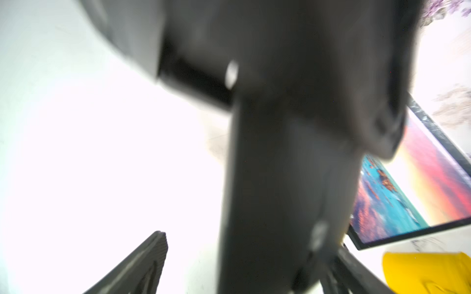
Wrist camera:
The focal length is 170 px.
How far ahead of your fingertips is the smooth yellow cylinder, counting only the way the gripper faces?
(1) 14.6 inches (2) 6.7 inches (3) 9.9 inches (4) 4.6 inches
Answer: (4)
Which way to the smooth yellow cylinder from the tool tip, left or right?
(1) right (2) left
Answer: (1)
